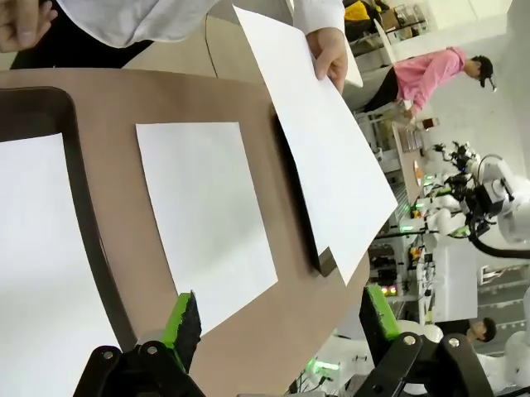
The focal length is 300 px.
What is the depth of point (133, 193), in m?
0.341
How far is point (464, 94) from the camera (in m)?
4.184
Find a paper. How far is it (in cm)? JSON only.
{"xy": [195, 167], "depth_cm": 42.7}
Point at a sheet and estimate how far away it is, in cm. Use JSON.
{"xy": [54, 322], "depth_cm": 22.9}
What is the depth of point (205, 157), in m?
0.446
